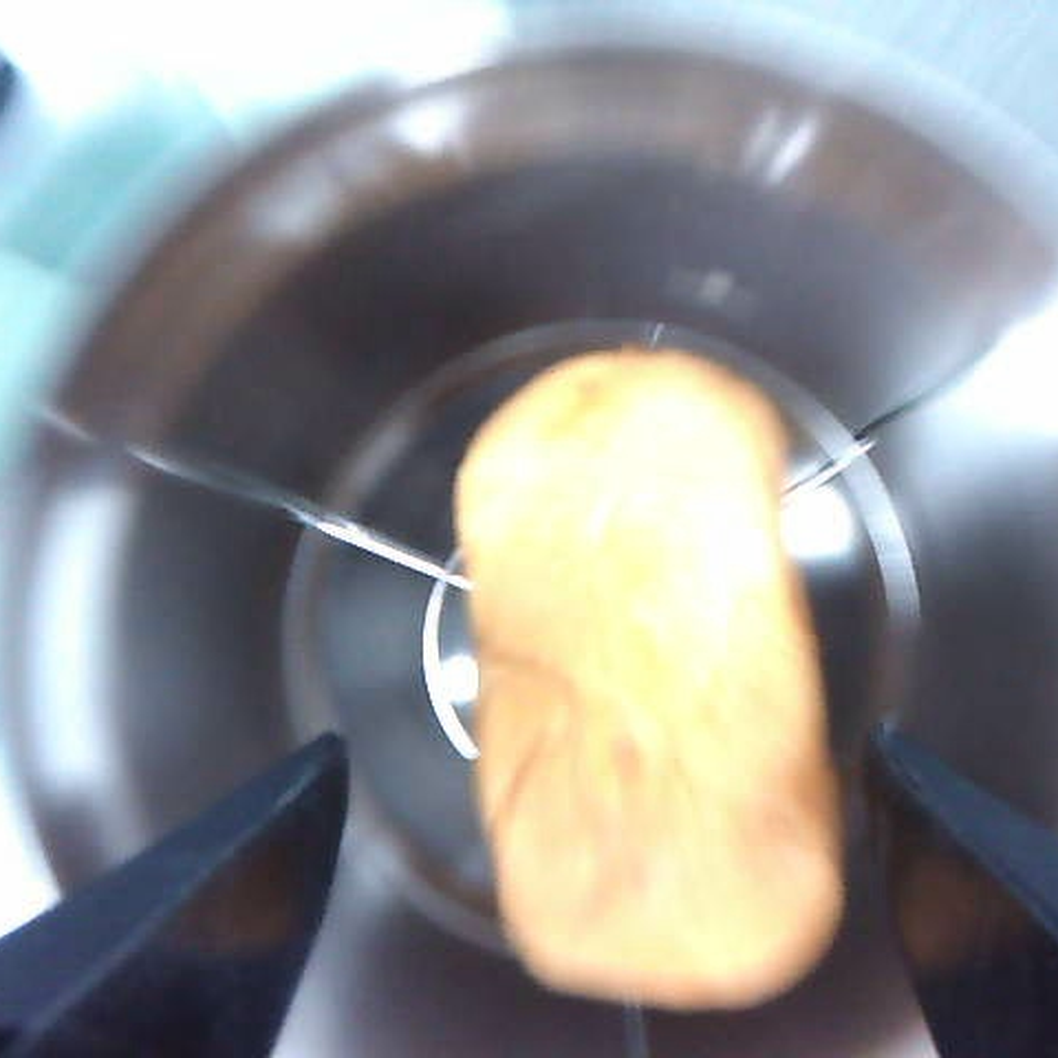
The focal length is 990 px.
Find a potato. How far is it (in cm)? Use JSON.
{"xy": [642, 662], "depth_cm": 12.6}
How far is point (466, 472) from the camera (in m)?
0.129
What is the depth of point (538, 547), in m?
0.129
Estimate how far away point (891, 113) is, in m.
0.130
